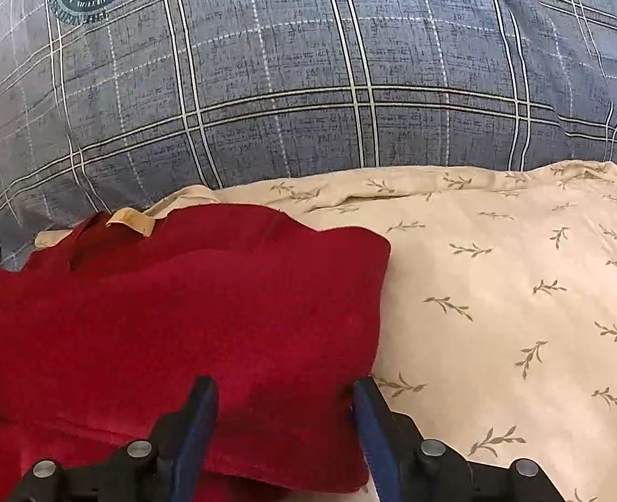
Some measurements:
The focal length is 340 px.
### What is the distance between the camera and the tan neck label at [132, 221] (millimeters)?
Approximately 277 mm

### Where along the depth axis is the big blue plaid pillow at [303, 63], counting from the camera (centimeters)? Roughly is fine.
Approximately 27 cm

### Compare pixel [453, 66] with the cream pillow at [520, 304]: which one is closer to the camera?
The cream pillow at [520, 304]

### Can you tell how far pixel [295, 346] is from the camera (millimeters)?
Approximately 139 mm

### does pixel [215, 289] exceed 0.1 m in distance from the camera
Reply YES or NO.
YES

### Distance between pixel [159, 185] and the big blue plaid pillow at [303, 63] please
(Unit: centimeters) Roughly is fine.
Approximately 18 cm

